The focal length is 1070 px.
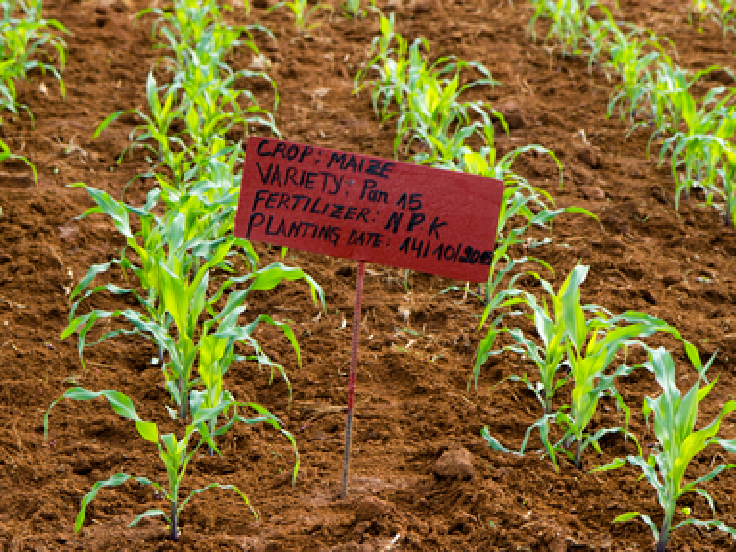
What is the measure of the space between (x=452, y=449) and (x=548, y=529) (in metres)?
0.38

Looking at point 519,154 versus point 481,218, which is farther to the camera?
point 519,154

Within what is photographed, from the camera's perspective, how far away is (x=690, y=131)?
444 centimetres

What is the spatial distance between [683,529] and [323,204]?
3.90 ft

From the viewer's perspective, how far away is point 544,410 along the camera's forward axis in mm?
3058

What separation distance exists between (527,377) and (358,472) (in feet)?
2.04

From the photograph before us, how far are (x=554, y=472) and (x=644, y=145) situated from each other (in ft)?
8.74

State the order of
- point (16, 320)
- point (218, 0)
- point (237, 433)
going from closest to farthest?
point (237, 433), point (16, 320), point (218, 0)

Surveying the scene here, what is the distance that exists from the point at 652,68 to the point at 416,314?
324 centimetres

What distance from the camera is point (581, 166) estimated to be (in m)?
4.83

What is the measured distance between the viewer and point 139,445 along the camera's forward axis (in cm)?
295

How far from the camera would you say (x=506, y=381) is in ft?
10.7

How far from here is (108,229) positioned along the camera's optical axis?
418cm

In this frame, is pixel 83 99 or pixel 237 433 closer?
pixel 237 433

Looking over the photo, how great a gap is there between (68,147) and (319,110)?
1.27 metres

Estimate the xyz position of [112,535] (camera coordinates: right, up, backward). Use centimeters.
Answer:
(-62, -63, -260)

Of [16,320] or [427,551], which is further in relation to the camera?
[16,320]

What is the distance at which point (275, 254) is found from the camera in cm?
408

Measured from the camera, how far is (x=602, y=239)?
418 centimetres

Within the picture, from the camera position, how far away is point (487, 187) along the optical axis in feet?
8.11

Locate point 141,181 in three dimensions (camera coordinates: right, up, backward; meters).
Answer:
(-0.98, 0.41, -4.62)

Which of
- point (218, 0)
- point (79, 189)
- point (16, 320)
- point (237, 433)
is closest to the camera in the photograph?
point (237, 433)

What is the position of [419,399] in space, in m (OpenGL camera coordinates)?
(0.15, -0.37, -3.20)
